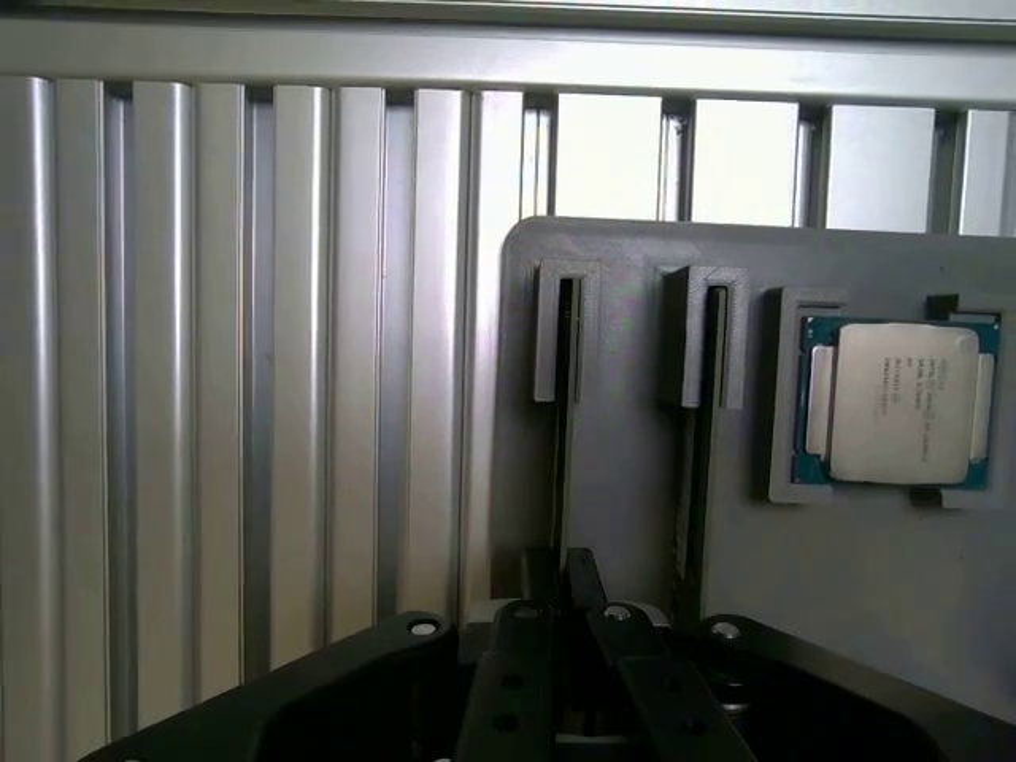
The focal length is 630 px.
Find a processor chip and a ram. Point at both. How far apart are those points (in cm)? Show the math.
Processor chip: at (897, 402), depth: about 16.1 cm
Ram: at (564, 461), depth: about 16.1 cm
Difference across the image: about 8.8 cm
Depth difference = 16.1 - 16.1 = 0.0 cm
Distance = sqrt(difference across the image^2 + depth difference^2) = sqrt(8.8^2 + 0.0^2) = 8.8 cm
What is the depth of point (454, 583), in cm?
18.4
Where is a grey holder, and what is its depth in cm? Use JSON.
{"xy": [635, 262], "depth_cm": 17.3}
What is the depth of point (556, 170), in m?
0.179
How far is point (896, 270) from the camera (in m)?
0.173
